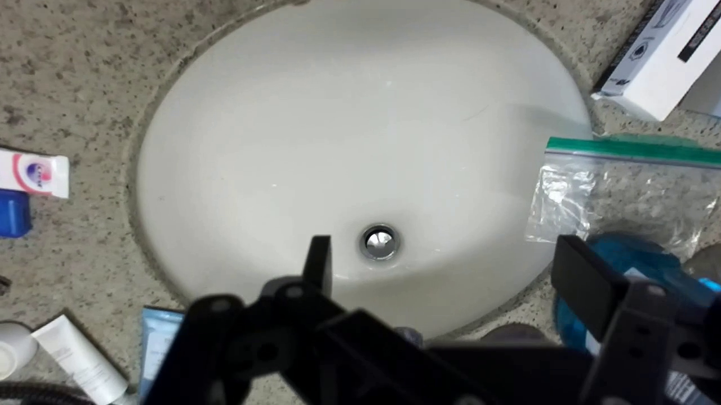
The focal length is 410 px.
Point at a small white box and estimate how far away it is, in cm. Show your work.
Position in the image: (672, 46)
Endpoints: (633, 32), (697, 78)
Size in pixels = sqrt((697 - 633)**2 + (78 - 32)**2) = 79 px
Physical size ~ 5.9 cm
Depth = focal length * physical size / size in pixels = 410 * 5.9 / 79 = 30.6 cm
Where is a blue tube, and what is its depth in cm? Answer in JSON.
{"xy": [161, 319], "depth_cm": 38.8}
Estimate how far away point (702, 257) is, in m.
0.389
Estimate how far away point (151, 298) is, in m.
0.389
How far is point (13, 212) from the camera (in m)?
0.344
